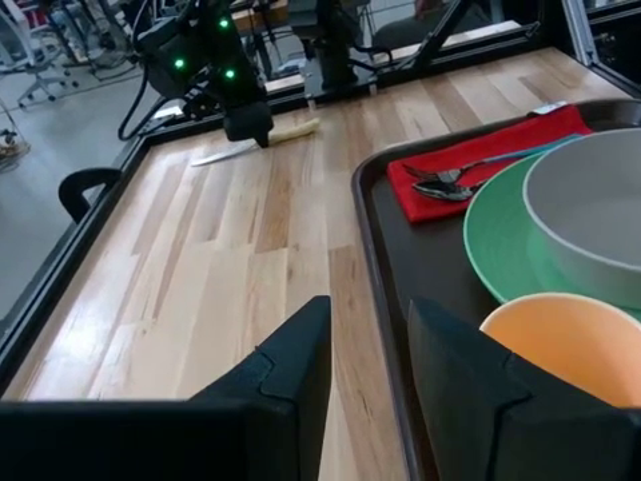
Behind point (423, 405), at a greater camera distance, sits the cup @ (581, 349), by 144 mm.
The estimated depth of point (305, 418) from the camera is 67 mm.
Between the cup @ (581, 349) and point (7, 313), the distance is 2441 mm.
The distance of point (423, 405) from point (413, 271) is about 314 mm.
